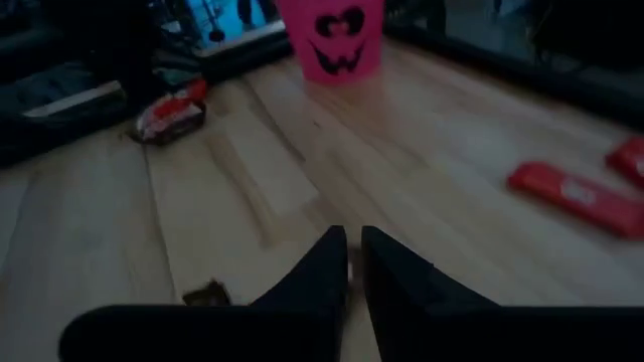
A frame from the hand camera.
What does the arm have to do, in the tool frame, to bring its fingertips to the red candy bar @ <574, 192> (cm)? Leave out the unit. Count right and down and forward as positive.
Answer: [16.6, 3.2, 11.9]
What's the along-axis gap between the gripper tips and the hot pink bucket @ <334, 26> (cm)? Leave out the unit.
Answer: 31.7
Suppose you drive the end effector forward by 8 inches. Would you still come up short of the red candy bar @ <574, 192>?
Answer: Nope
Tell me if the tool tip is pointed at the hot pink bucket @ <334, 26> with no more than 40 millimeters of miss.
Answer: Nope
